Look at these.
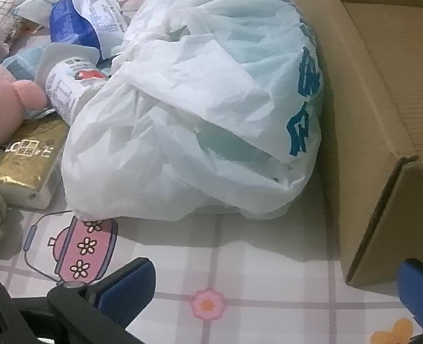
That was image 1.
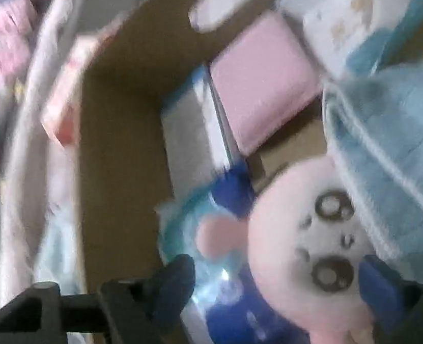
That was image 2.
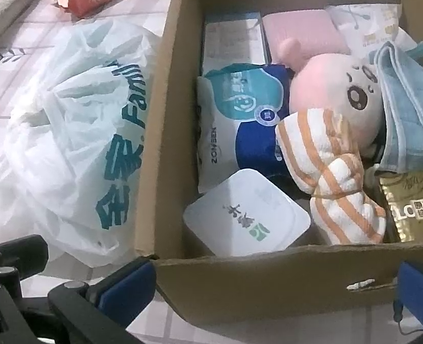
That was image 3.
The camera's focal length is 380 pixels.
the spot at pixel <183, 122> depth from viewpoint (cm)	28
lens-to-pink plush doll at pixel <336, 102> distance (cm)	26
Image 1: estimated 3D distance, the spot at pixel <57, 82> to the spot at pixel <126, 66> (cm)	10
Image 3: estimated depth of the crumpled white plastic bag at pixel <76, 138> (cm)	24
